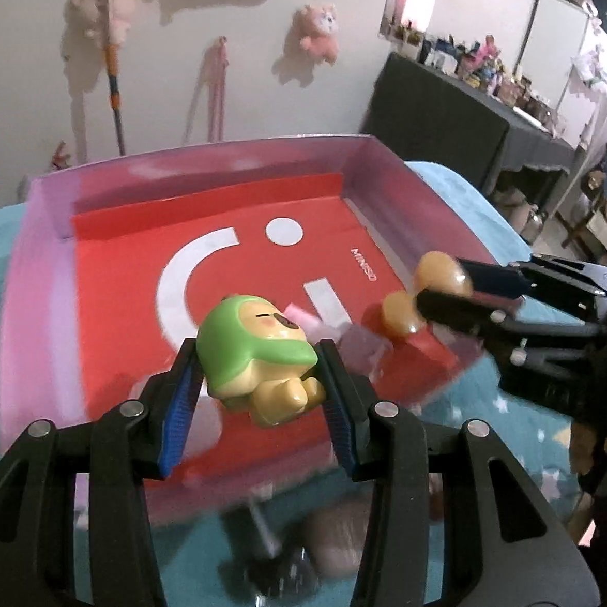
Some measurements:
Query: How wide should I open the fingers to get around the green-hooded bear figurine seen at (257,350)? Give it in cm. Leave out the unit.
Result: 3.5
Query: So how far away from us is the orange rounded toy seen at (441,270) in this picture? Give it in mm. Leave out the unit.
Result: 157
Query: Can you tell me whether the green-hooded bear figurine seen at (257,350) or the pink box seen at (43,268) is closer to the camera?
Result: green-hooded bear figurine
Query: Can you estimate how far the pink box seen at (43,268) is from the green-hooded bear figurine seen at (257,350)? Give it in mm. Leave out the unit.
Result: 180
